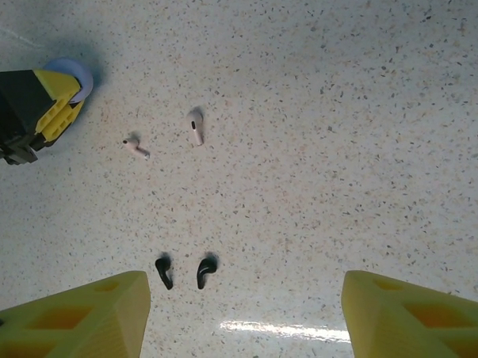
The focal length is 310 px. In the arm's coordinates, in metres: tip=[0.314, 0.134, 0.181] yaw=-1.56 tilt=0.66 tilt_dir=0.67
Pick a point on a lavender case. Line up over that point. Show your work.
Lavender case: at (83, 74)
Where the gripper would land: (335, 222)
Gap right in the image ≈ -0.253 m
Gap up in the image ≈ 0.152 m
Image right, in the arm's axes = (cos(yaw), sin(yaw)) = (cos(-1.56), sin(-1.56)) = (0.011, -1.000)
Image up, in the arm's axes = (-sin(yaw), cos(yaw)) = (1.000, 0.011)
Move = gap right · image right + gap up · image up = -0.253 · (0.011, -1.000) + 0.152 · (1.000, 0.011) = (0.149, 0.255) m
New position = tip + move = (0.314, 0.134) + (0.149, 0.255) = (0.463, 0.389) m
Distance to move = √(0.149² + 0.255²) = 0.295 m
Lined up before moving (within 0.02 m)? 0.295 ≥ 0.02, so no
